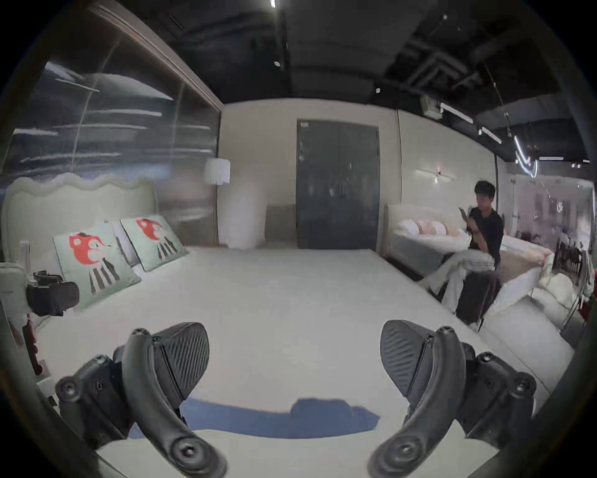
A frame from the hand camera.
**Question:** Okay, the spot at [187, 128] versus the spot at [363, 113]: which one's closer to the camera?
**Answer:** The spot at [187, 128] is nearer.

**Question:** How far back from the lens is the spot at [338, 263]? Roughly is fine.
**Answer:** 108 centimeters or so.

**Question:** For this image, determine the depth of the spot at [188, 258]. Roughly is fine.
**Answer:** Close to 109 centimeters.

**Question:** How far from the camera would you say the spot at [227, 114] is? Roughly is fine.
**Answer:** It's about 252 centimeters away.

